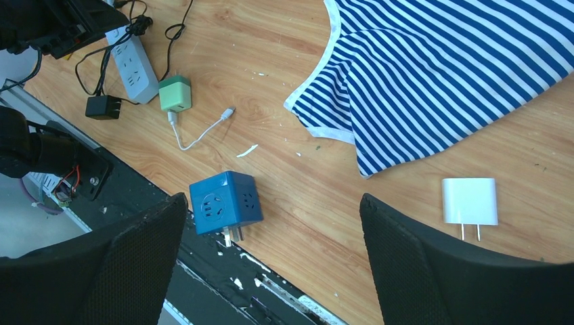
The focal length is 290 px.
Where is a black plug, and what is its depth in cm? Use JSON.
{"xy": [102, 107], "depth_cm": 46.9}
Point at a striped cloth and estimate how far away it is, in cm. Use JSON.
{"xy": [433, 64], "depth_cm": 29.3}
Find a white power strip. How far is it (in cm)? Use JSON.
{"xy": [130, 57], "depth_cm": 45.5}
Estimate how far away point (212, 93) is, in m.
0.42
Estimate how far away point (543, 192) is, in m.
0.27
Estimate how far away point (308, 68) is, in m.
0.37
